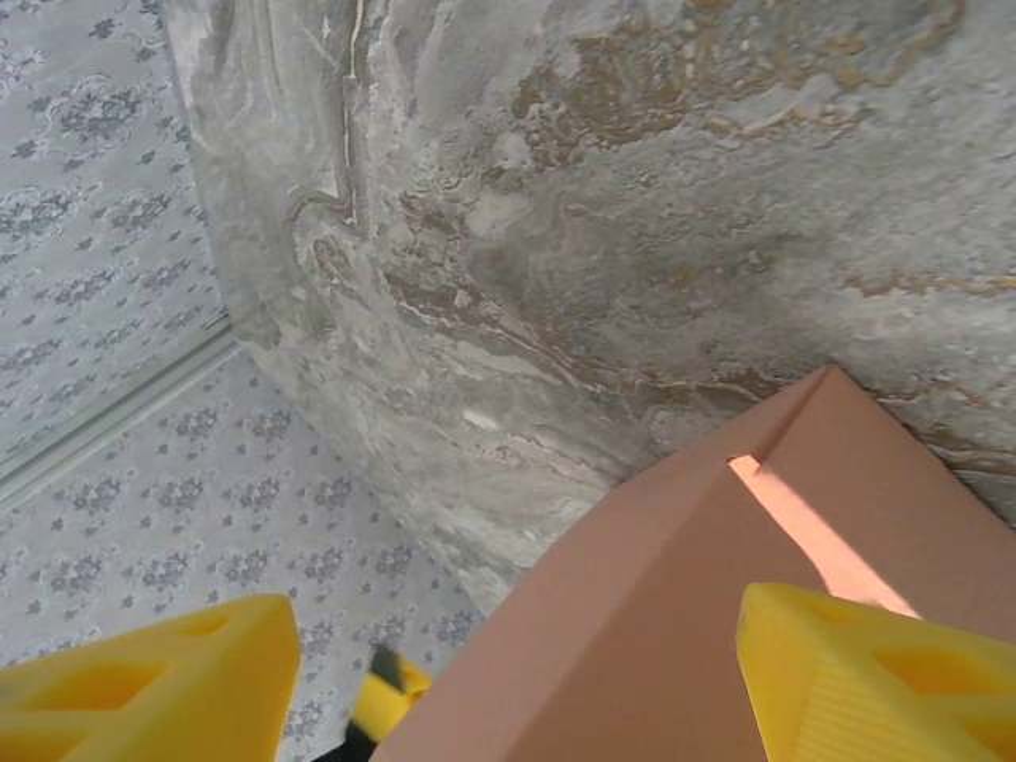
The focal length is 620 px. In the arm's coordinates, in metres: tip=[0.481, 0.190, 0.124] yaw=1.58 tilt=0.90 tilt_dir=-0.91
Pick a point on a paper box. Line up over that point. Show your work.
Paper box: at (715, 604)
Going straight down, the gripper lands at: (850, 263)
Gap right in the picture ≈ 0.021 m, ignoring height (the point only appears left of the landing spot because of the viewpoint)
Gap up in the picture ≈ -0.036 m
Picture right, in the arm's axes = (cos(yaw), sin(yaw)) = (cos(1.58), sin(1.58)) = (-0.009, 1.000)
Picture up, in the arm's axes = (-sin(yaw), cos(yaw)) = (-1.000, -0.009)
Move = gap right × picture right + gap up × picture up = 0.021 × (-0.009, 1.000) + (-0.036) × (-1.000, -0.009) = (0.036, 0.021) m
New position = tip + move = (0.481, 0.190) + (0.036, 0.021) = (0.517, 0.211) m
Length of the move = √(0.036² + 0.021²) = 0.042 m
Already lined up (within 0.02 m)? 0.042 ≥ 0.02, so no
